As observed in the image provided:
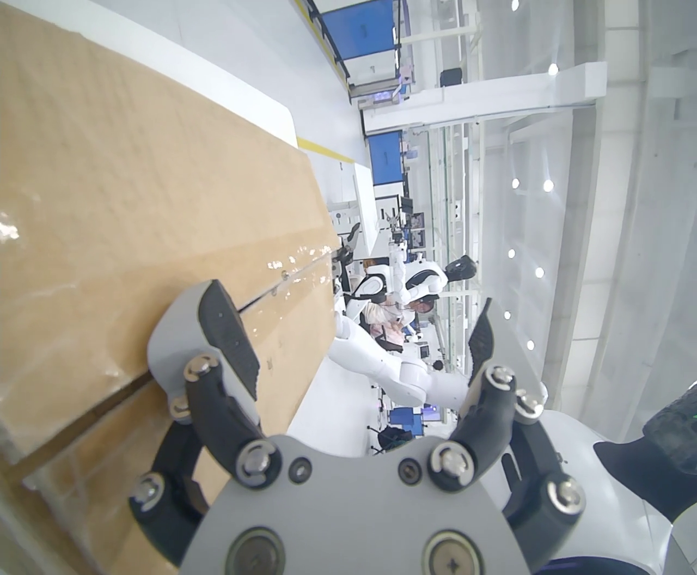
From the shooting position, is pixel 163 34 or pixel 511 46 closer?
pixel 163 34

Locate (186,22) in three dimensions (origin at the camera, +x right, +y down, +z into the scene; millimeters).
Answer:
(-793, -1238, 1101)

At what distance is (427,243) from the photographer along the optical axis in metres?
9.01

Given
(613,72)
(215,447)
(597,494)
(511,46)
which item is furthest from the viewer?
(511,46)

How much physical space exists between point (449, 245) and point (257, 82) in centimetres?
794.2

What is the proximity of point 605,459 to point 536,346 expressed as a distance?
9337mm

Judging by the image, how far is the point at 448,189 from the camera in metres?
8.19

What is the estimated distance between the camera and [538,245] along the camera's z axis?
7375 millimetres

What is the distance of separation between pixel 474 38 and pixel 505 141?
2688 mm

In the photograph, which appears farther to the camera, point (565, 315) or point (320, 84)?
point (565, 315)

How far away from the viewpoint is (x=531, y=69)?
5904 millimetres

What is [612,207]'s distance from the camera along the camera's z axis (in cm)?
580.9

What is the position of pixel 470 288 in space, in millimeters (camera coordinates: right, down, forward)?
(3870, 51, 8741)

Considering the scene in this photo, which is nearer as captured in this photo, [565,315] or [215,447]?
[215,447]

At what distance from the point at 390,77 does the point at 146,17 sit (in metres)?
5.75

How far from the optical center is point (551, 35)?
5459 mm

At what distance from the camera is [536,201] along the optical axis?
7129 mm

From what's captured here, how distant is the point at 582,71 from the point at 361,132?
5.09m

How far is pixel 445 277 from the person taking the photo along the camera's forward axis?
2.03 metres

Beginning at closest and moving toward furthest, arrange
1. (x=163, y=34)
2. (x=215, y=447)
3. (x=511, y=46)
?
(x=215, y=447) < (x=163, y=34) < (x=511, y=46)

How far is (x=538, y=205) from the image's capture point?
280.30 inches

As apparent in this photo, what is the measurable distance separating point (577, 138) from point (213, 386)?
30.195 feet

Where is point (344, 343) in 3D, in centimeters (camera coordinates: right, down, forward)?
(-2.4, 12.5, 57.6)
